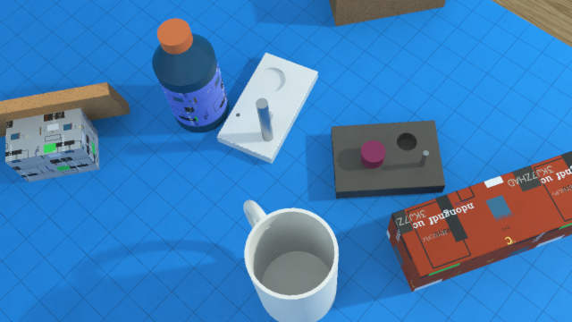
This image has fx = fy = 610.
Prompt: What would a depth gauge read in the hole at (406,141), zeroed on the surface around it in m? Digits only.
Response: 0.013

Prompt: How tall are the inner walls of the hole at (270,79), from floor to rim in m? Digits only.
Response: 0.004

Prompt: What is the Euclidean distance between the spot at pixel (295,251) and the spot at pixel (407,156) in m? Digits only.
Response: 0.147

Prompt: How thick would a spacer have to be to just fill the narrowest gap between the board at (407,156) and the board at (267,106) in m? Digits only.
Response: 0.042

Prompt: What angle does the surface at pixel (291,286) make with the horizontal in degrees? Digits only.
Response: 0

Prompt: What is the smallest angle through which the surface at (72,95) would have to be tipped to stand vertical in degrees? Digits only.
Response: 73

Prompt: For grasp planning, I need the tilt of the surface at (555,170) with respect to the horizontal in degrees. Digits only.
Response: 0

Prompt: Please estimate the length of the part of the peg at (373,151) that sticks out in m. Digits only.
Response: 0.015

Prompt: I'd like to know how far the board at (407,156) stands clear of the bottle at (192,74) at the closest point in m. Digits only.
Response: 0.115

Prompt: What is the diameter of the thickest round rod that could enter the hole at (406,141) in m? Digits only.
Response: 0.020

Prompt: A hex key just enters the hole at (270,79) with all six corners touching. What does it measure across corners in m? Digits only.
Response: 0.032

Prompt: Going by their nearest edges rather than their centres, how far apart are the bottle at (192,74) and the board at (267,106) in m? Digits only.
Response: 0.006

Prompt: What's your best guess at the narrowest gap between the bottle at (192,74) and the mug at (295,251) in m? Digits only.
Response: 0.122

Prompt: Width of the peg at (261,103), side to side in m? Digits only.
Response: 0.012

